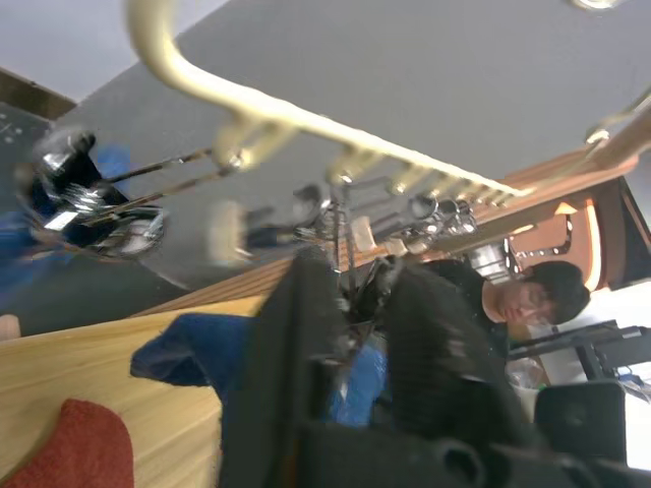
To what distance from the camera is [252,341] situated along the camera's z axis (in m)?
0.075

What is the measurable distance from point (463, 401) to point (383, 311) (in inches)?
1.12

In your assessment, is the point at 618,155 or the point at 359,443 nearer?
the point at 359,443

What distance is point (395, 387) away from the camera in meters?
0.078

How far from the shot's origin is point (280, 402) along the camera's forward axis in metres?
0.064

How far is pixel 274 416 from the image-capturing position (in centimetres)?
6.3

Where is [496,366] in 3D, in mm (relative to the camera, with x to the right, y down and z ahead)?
(31, 21, 71)

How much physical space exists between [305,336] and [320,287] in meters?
0.015

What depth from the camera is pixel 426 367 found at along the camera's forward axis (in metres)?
0.074

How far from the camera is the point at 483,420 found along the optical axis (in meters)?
0.066

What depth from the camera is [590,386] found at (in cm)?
17.5

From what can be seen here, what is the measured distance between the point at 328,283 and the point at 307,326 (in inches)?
0.59

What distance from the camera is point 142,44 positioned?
0.121m

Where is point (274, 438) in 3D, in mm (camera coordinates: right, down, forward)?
(-7, 29, 61)

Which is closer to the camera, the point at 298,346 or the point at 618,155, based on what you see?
the point at 298,346

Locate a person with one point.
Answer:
(529, 295)

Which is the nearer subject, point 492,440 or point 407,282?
point 492,440

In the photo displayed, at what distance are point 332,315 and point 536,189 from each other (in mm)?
447
